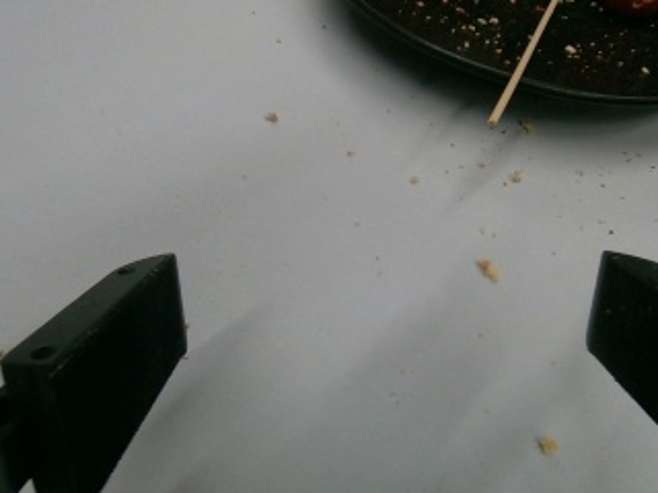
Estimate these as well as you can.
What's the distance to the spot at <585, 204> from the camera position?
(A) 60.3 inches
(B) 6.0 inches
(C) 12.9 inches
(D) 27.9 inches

B

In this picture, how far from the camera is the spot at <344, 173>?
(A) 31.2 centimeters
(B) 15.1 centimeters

B

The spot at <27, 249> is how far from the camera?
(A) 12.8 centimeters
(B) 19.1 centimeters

A

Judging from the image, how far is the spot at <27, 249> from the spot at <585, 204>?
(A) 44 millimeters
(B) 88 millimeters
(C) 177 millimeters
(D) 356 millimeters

C

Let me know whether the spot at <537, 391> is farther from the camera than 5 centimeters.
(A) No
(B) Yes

B

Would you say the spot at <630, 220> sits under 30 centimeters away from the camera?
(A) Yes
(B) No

A

